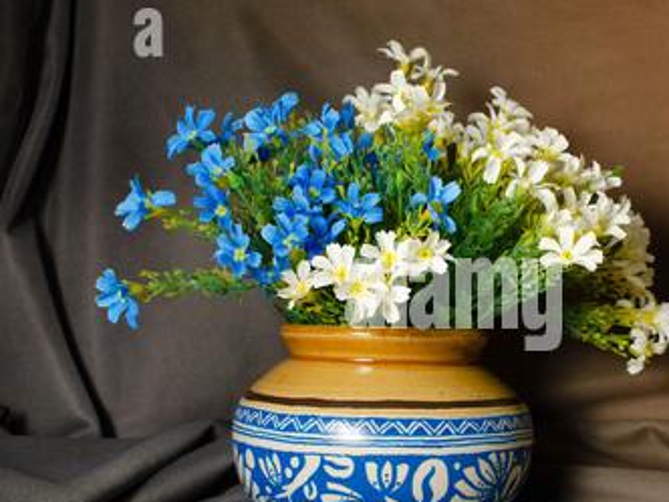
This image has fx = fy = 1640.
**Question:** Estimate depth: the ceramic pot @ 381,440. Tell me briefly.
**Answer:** Measured from the camera, the ceramic pot @ 381,440 is 91.9 cm away.

